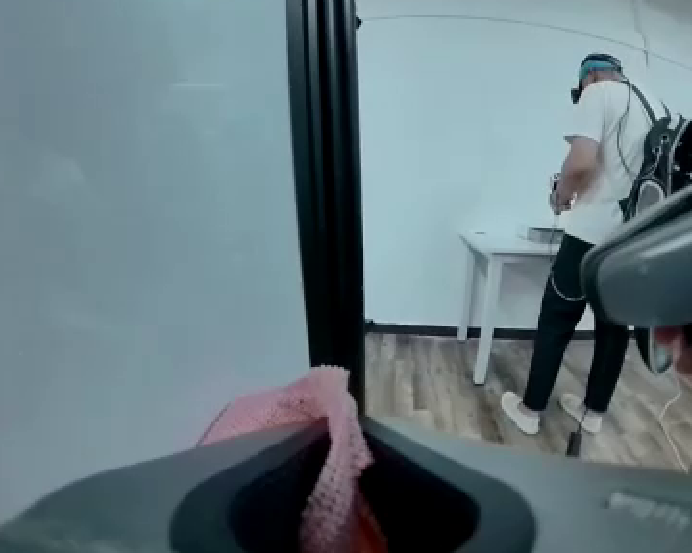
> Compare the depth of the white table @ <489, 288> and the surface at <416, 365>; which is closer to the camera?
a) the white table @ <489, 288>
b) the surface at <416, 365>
a
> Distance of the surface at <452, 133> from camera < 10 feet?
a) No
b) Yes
b
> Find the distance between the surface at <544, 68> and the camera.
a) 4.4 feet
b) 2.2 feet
a
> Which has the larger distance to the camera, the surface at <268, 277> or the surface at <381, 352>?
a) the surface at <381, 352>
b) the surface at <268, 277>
a
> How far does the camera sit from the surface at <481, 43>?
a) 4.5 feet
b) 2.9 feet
a
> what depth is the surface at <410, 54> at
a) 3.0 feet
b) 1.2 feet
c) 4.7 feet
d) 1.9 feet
c
